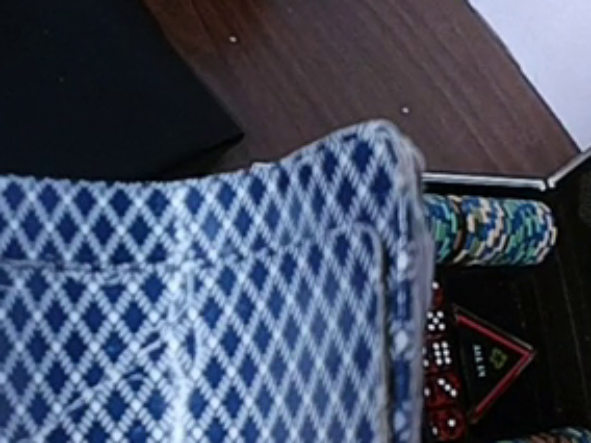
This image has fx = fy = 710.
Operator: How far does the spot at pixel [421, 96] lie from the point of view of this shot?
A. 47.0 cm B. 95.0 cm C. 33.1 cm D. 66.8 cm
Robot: A.
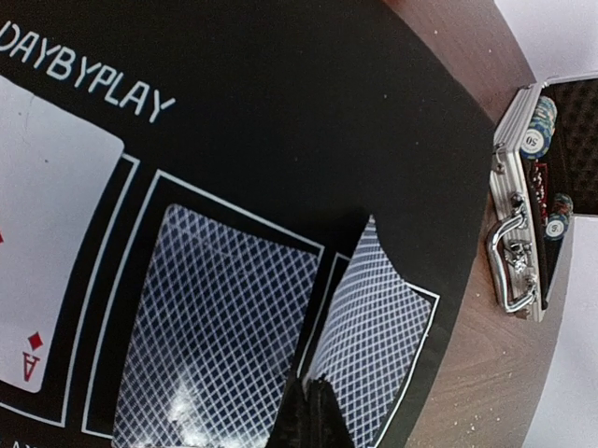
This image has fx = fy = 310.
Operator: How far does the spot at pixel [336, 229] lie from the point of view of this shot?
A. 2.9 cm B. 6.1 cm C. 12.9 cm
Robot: C.
